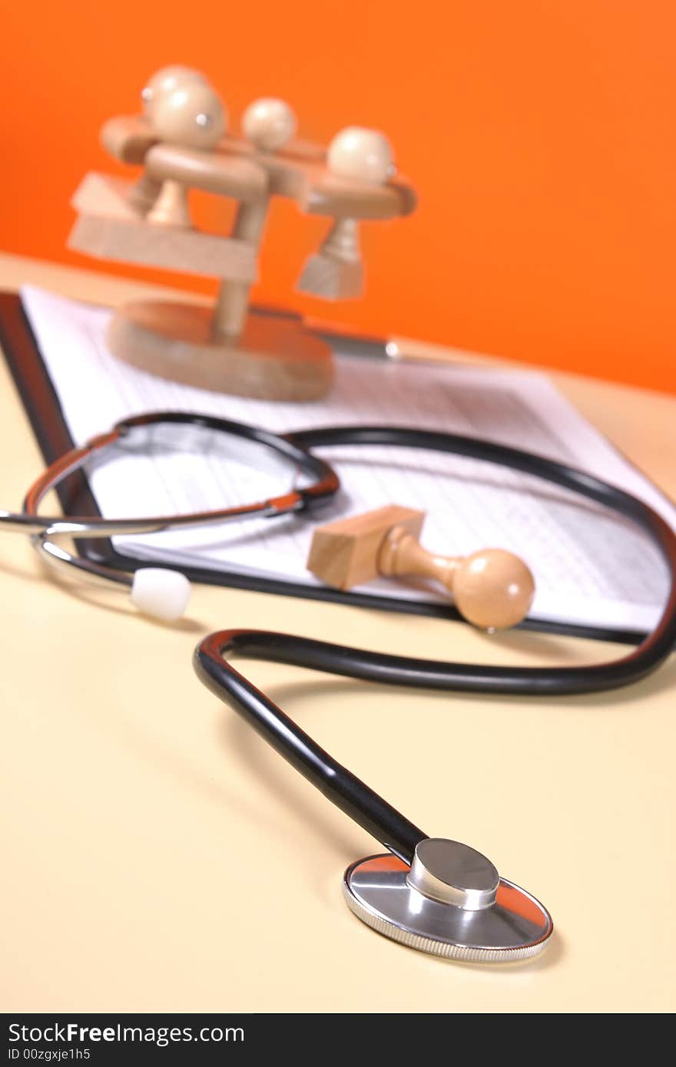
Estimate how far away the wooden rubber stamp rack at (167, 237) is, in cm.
115.2
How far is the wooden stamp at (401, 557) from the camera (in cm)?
92.3
